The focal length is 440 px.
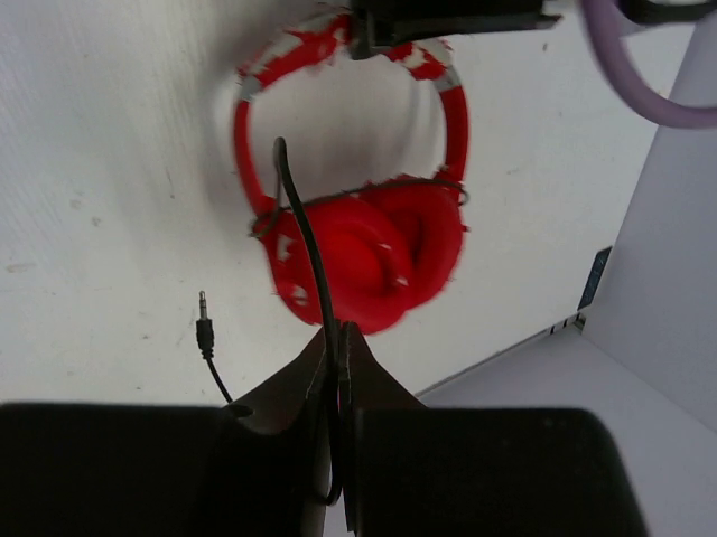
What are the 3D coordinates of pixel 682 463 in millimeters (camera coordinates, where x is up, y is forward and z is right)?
(-238, 548, 409)

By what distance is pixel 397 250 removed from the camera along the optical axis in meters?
0.255

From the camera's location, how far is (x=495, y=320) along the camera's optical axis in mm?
563

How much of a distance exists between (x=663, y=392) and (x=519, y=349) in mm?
203

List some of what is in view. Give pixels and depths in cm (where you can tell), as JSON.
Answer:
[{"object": "red headphones", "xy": [364, 252], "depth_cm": 25.1}, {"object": "thin black cable", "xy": [305, 224]}]

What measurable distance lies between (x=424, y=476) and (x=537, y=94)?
1.421 ft

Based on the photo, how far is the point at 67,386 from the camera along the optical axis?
1.055 feet

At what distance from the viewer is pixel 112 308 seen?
30.7 cm

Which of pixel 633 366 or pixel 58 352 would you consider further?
pixel 633 366

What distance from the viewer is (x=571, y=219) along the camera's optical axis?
526mm

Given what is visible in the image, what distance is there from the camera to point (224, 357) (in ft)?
1.244

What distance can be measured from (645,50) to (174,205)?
0.468 meters

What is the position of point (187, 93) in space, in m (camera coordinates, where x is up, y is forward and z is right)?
(0.109, 0.260, -0.102)

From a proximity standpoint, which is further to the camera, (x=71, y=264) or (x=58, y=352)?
(x=58, y=352)

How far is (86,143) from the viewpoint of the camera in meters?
0.249

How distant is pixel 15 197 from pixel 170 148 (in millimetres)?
89

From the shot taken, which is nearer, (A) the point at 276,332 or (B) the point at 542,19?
(B) the point at 542,19

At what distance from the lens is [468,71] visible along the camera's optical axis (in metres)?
0.347
